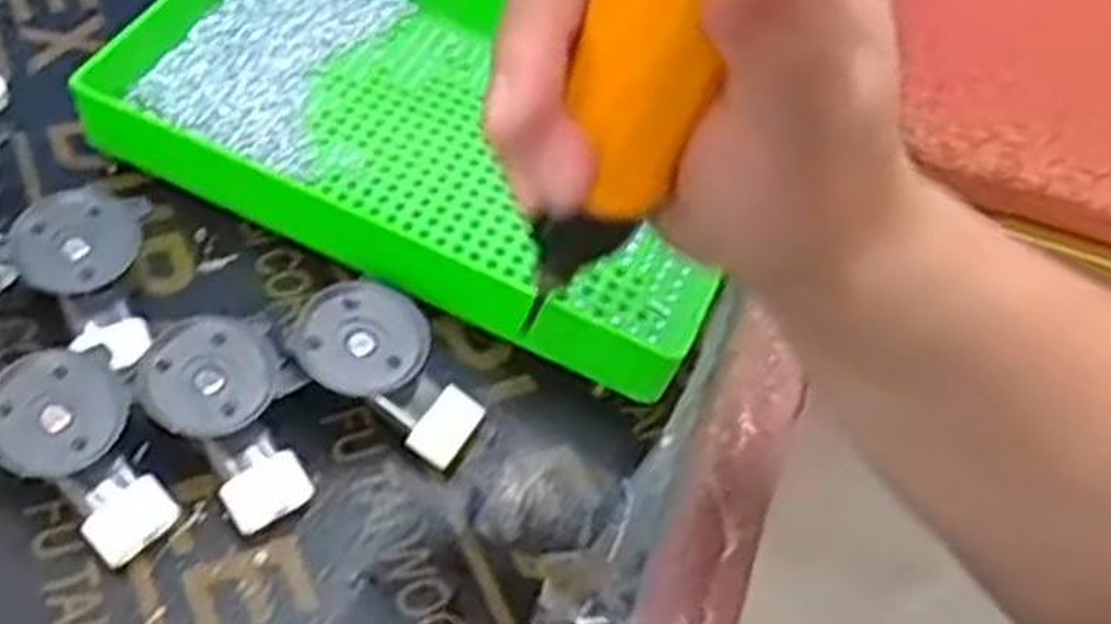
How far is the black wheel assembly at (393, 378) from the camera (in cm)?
38.3
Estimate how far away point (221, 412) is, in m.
0.353
